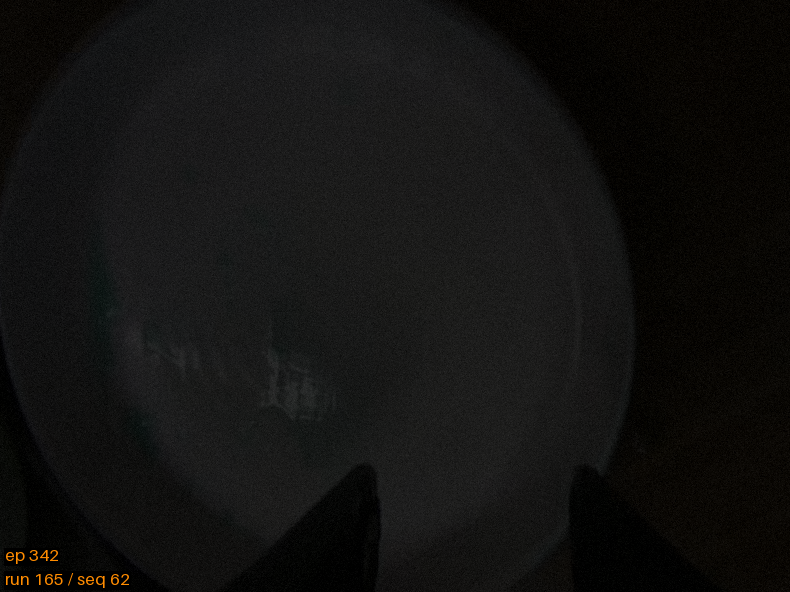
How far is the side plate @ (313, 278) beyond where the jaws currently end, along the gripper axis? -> 7.9 cm
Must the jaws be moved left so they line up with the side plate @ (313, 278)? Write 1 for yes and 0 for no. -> 1
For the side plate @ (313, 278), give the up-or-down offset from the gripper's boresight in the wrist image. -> 0.7 cm up
